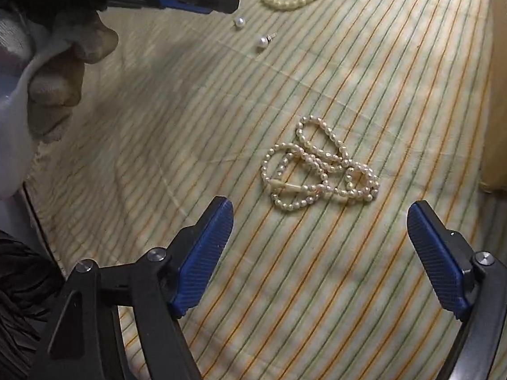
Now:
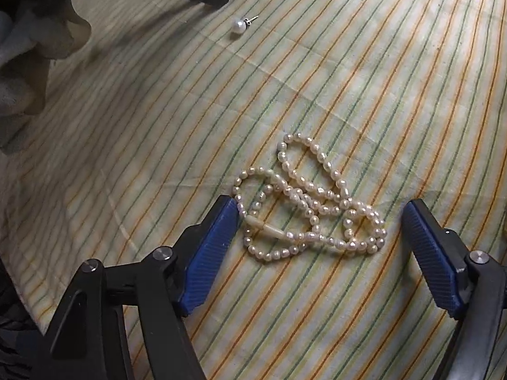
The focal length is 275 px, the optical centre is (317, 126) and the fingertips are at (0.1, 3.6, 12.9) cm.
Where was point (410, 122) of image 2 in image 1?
[394, 103]
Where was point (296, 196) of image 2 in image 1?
[310, 159]
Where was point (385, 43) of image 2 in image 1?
[375, 46]
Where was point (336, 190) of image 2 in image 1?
[339, 154]
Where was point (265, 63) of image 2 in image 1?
[285, 68]
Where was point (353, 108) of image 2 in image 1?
[351, 96]
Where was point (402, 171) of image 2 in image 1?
[390, 138]
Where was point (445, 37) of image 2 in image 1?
[425, 36]
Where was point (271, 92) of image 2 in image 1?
[290, 88]
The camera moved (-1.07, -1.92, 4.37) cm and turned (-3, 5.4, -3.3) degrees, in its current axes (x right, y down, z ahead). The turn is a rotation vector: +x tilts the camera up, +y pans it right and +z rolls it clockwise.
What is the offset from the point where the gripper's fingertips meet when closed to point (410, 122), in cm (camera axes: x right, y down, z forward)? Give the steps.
Match in image 1: (394, 103)
Lens distortion: small
With the camera's turn undone = (394, 103) rotated by (3, -5.4, 3.3) degrees = (369, 93)
Disparity in x = 369 - 410 = -41 px
Pixels from centre = 369 - 317 = 52 px
Depth = (focal length * move right - pixels from centre * move ahead) / disparity = (275 * (-1.07) - 52 * 4.37) / (-41) = (-294.25 - 227.24) / (-41) = -521.49 / (-41) = 12.7 cm
Right of the camera = (x - centre x) * depth / focal length = (410 - 317) * 12.7 / 275 = 4.3 cm
Down from the camera = (y - centre y) * depth / focal length = (122 - 126) * 12.7 / 275 = -0.2 cm
Offset = (right, down, depth) - fingertips = (4.3, -0.2, 12.7) - (0.1, 3.6, 12.9) = (4.2, -3.8, -0.2) cm
Between the fingers? no
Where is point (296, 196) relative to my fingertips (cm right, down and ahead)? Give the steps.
Match in image 1: (310, 159)
Lens distortion: small
With the camera's turn undone = (310, 159) rotated by (3, -5.4, 3.3) degrees = (283, 143)
Disparity in y = 143 - 196 = -53 px
Pixels from centre = 143 - 126 = 17 px
Depth = (focal length * move down - pixels from centre * move ahead) / disparity = (275 * (-1.92) - 17 * 4.37) / (-53) = (-528 - 74.29) / (-53) = -602.29 / (-53) = 11.4 cm
Right of the camera = (x - centre x) * depth / focal length = (296 - 317) * 11.4 / 275 = -0.9 cm
Down from the camera = (y - centre y) * depth / focal length = (196 - 126) * 11.4 / 275 = 2.9 cm
Offset = (right, down, depth) - fingertips = (-0.9, 2.9, 11.4) - (0.1, 3.6, 12.9) = (-1.0, -0.7, -1.5) cm
Between the fingers? maybe
